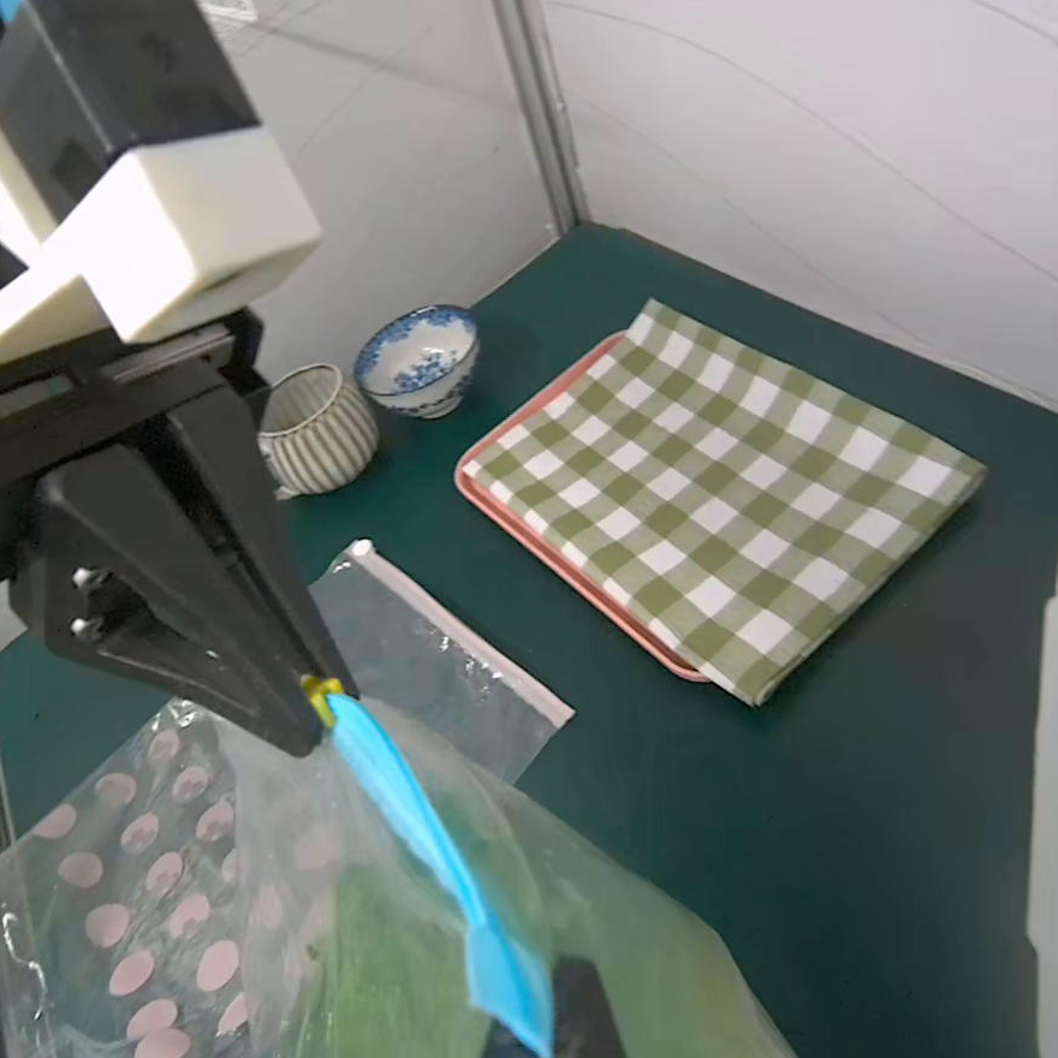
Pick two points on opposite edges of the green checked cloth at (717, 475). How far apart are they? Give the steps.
Real span ≈ 23.7 cm
Opposite edges: (602, 611), (805, 373)
Apparent span = √((805 − 602)² + (611 − 373)²) = 313 px
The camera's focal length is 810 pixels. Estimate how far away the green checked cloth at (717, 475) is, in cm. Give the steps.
Distance = focal length × real span / apparent span = 810 × 23.7 / 313 = 61.3 cm
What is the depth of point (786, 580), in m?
0.523
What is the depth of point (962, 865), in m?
0.402
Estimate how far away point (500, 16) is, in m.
0.766
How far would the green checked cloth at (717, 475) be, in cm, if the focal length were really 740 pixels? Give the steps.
Distance = focal length × real span / apparent span = 740 × 23.7 / 313 = 56.0 cm
